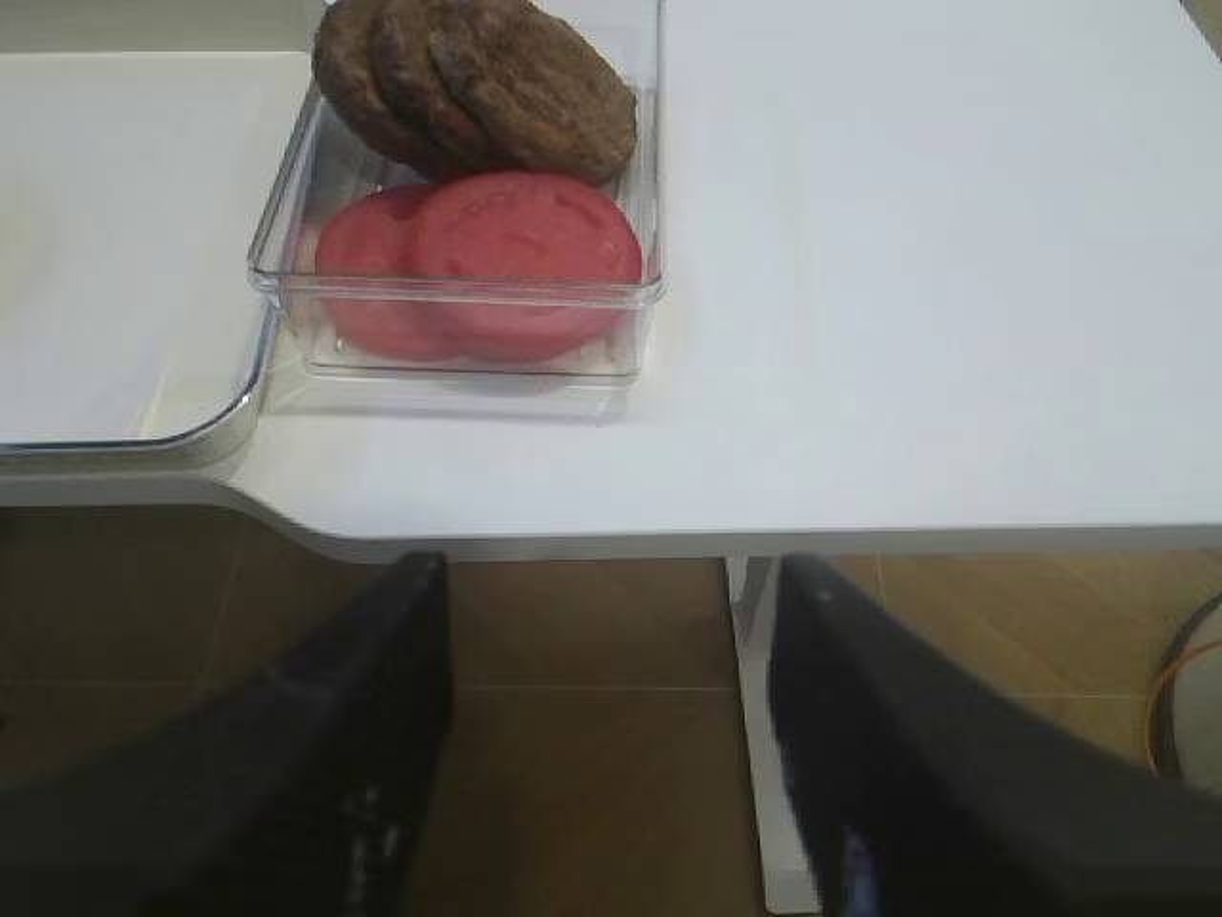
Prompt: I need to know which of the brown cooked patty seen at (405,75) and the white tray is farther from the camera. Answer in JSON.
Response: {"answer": "white tray"}

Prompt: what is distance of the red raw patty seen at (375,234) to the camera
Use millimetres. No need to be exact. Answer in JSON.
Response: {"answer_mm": 352}

